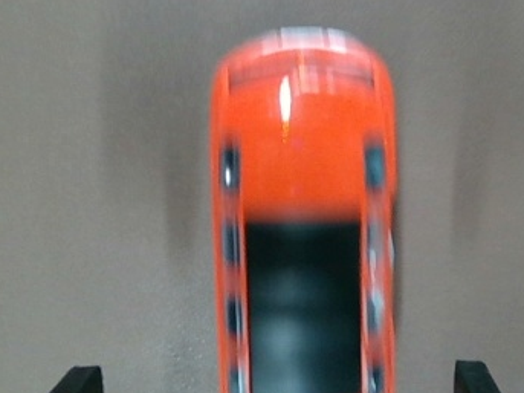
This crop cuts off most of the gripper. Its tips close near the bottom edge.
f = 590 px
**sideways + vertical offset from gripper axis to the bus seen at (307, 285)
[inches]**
Adjust 0.3 inches right and 1.2 inches up.

